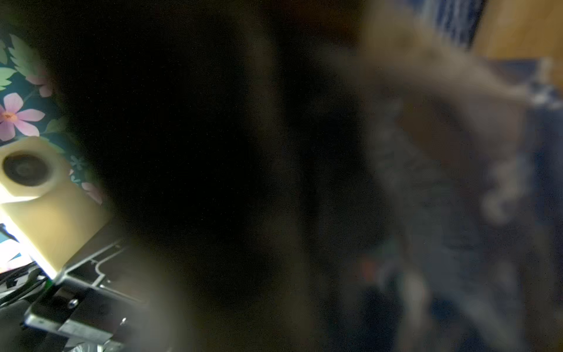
Query: Could you estimate how far point x=92, y=239 is from the camera? Tell me briefly.
Result: Roughly 125 mm from the viewpoint.
Query: Range to point x=97, y=289? Tell me briefly.
Result: About 131 mm from the camera.
Query: If I'm looking through this camera, how far away is point x=130, y=316? Tell me briefly.
Result: Point x=130, y=316 sits about 139 mm away.
Query: From this vantage point, how far off is point x=69, y=313? Tell me briefly.
Result: Somewhere near 122 mm.
